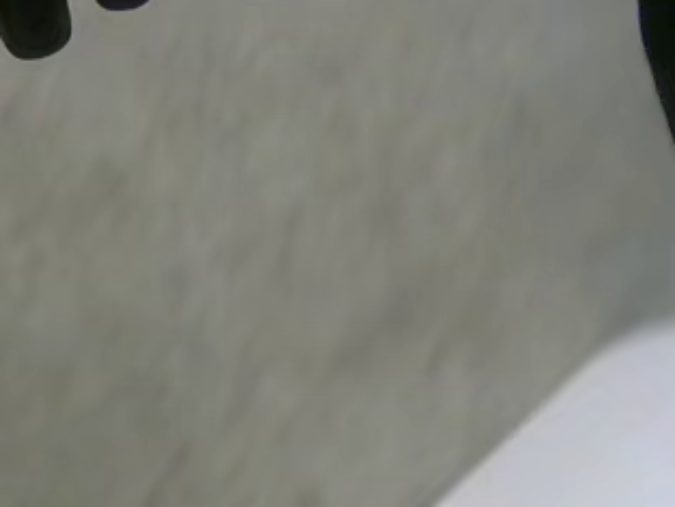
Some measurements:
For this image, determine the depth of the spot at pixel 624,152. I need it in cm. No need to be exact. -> 111 centimeters
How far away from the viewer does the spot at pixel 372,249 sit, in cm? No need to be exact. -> 83 centimeters
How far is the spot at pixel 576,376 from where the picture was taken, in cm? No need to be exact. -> 94 centimeters
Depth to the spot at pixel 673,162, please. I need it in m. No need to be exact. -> 1.17 meters
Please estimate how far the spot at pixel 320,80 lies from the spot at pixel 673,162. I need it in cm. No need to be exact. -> 57 centimeters
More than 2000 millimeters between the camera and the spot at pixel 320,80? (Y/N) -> N
